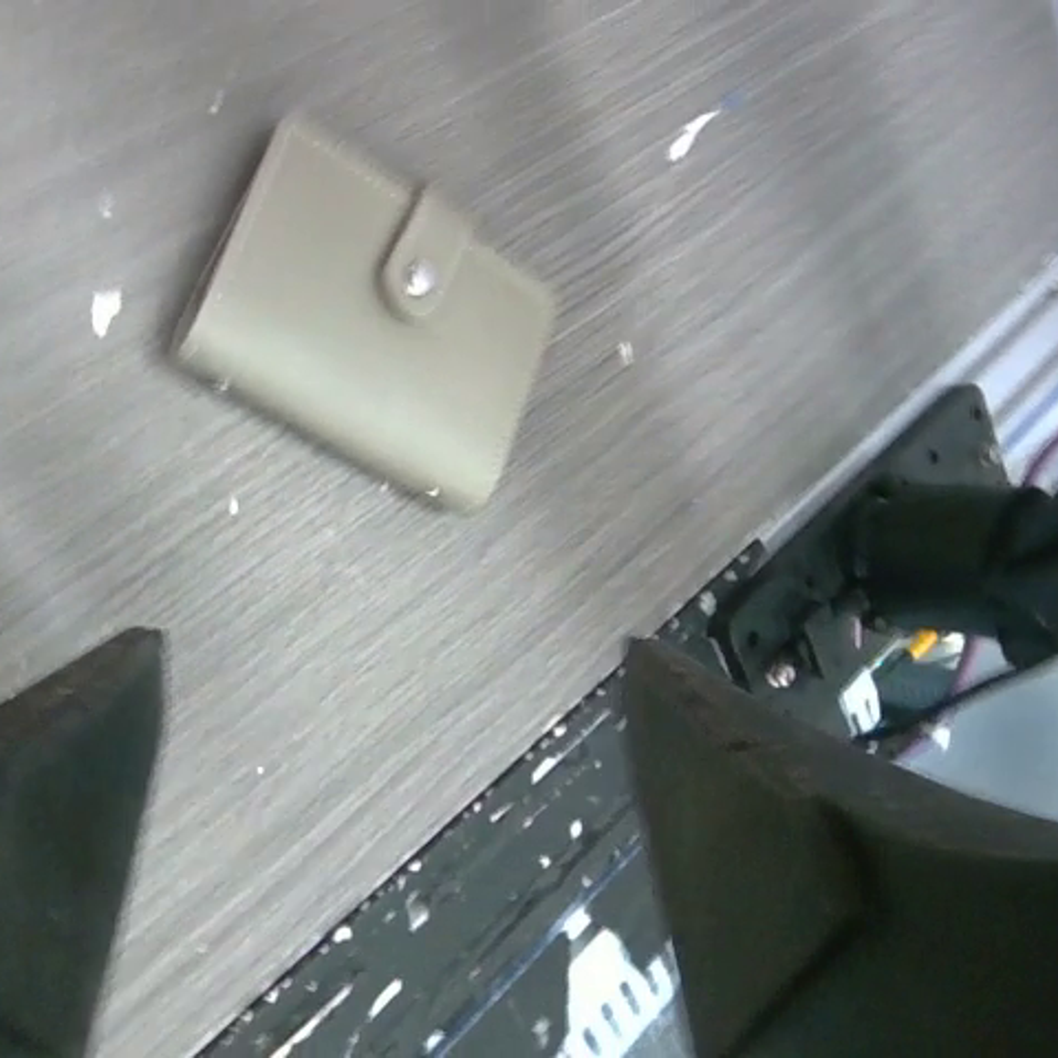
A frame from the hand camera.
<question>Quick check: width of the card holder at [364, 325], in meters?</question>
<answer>0.104</answer>
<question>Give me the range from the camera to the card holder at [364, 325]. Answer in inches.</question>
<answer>10.8</answer>
